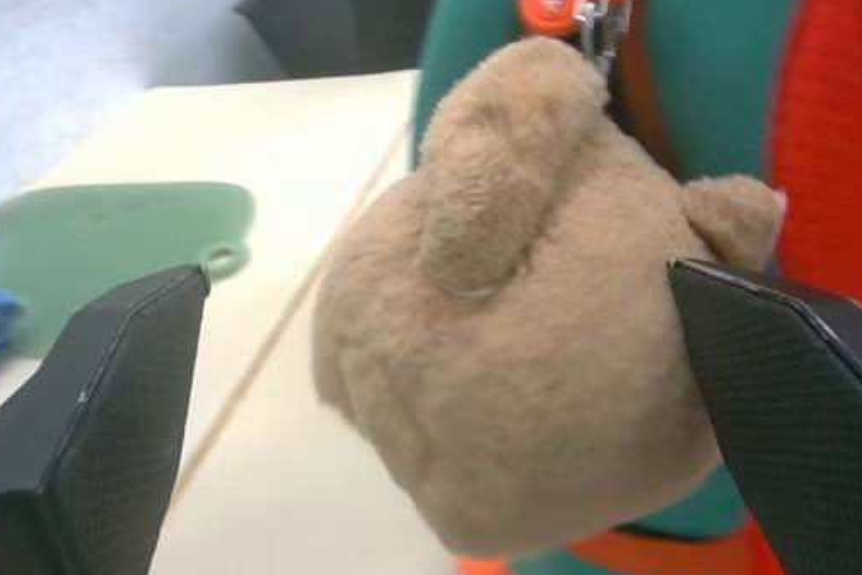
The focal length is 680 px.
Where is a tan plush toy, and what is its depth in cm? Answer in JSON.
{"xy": [533, 321], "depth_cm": 9.2}
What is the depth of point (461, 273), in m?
0.093
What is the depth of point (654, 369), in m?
0.092
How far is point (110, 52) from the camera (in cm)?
75.5
